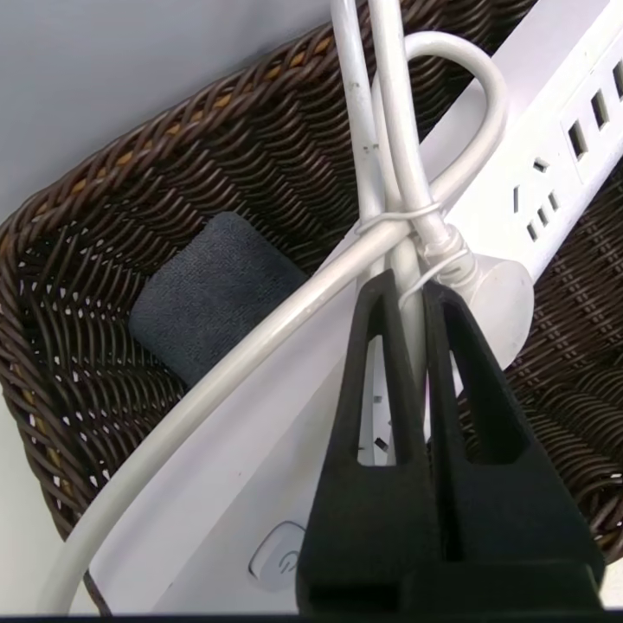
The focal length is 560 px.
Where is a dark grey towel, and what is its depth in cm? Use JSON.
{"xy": [216, 289], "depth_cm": 22.0}
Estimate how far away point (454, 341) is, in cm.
14.6
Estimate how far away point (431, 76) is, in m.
0.238
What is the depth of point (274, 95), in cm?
20.2
